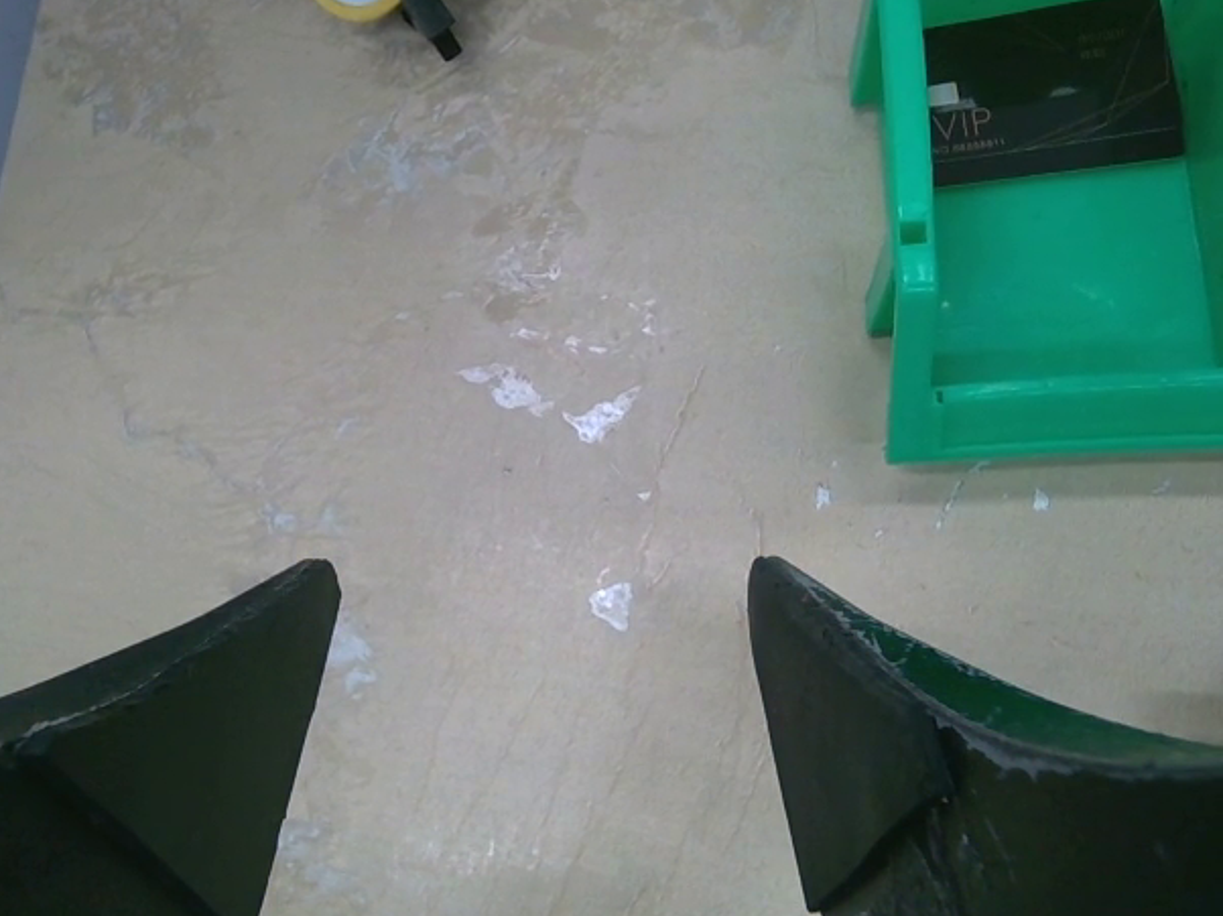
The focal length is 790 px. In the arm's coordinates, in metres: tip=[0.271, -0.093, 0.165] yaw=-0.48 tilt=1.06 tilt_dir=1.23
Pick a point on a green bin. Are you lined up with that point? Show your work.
Green bin: at (1049, 305)
Where the gripper would land, going straight down: (654, 593)
Error right in the image ≈ 0.142 m
Error up in the image ≈ 0.097 m
Image right, in the arm's axes = (cos(yaw), sin(yaw)) = (cos(-0.48), sin(-0.48)) = (0.887, -0.462)
Image up, in the arm's axes = (-sin(yaw), cos(yaw)) = (0.462, 0.887)
Move = error right × image right + error up × image up = 0.142 × (0.887, -0.462) + 0.097 × (0.462, 0.887) = (0.171, 0.020) m
Goal = tip + move = (0.271, -0.093) + (0.171, 0.020) = (0.442, -0.073) m
Length of the move = √(0.171² + 0.020²) = 0.172 m
Lined up (within 0.02 m)? 0.172 ≥ 0.02, so no
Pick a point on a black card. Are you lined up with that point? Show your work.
Black card: at (1057, 90)
Where the gripper would land, going straight down: (654, 593)
Error right in the image ≈ 0.151 m
Error up in the image ≈ 0.175 m
Image right, in the arm's axes = (cos(yaw), sin(yaw)) = (cos(-0.48), sin(-0.48)) = (0.887, -0.462)
Image up, in the arm's axes = (-sin(yaw), cos(yaw)) = (0.462, 0.887)
Move = error right × image right + error up × image up = 0.151 × (0.887, -0.462) + 0.175 × (0.462, 0.887) = (0.215, 0.085) m
Goal = tip + move = (0.271, -0.093) + (0.215, 0.085) = (0.486, -0.008) m
Length of the move = √(0.215² + 0.085²) = 0.231 m
Lined up (within 0.02 m)? 0.231 ≥ 0.02, so no
